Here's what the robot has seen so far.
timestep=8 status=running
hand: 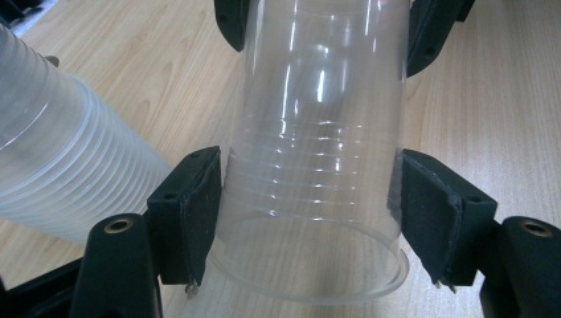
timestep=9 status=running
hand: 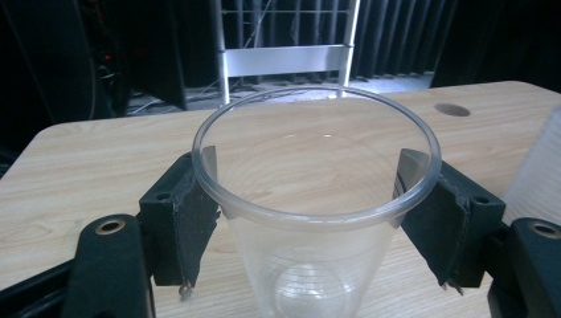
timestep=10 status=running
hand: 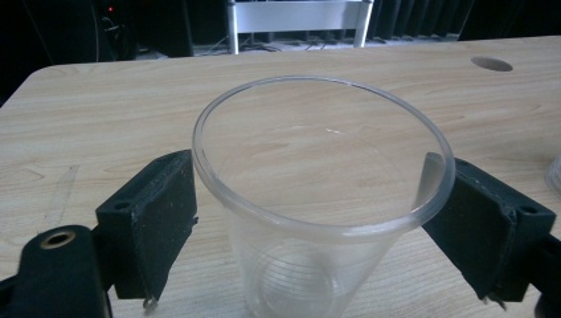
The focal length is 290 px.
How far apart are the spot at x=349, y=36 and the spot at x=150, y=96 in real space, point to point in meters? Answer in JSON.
{"answer_m": 2.080}
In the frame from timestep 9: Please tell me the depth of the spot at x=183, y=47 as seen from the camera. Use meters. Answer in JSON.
{"answer_m": 1.923}
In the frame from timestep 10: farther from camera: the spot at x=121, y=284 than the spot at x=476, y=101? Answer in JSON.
{"answer": false}
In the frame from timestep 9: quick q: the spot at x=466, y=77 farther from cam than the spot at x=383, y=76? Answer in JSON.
{"answer": false}
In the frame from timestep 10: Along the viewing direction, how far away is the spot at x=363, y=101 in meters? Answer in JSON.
{"answer_m": 0.112}
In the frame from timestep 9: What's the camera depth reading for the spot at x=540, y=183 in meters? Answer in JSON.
{"answer_m": 0.195}
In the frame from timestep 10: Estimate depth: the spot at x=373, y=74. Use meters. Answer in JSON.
{"answer_m": 0.341}
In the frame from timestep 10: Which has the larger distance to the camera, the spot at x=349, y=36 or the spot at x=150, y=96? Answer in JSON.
{"answer": "spot at x=349, y=36"}
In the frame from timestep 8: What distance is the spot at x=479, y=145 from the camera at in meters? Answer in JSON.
{"answer_m": 0.182}
